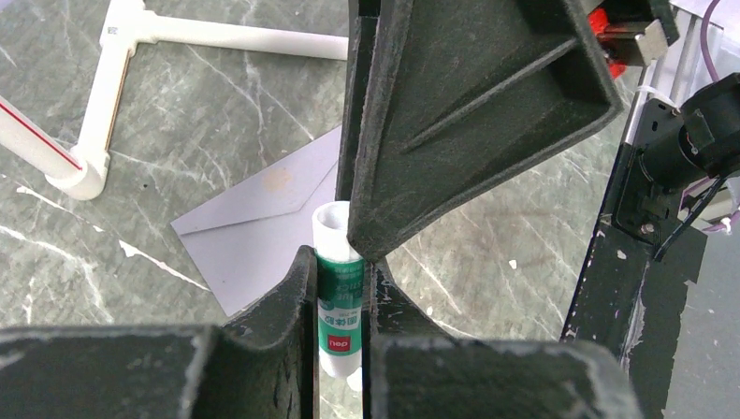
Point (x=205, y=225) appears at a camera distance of 40cm.
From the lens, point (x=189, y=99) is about 44cm away.
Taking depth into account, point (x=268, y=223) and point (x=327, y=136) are 12cm apart.
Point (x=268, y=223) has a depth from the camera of 41cm.
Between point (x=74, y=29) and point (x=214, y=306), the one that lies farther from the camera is point (x=74, y=29).
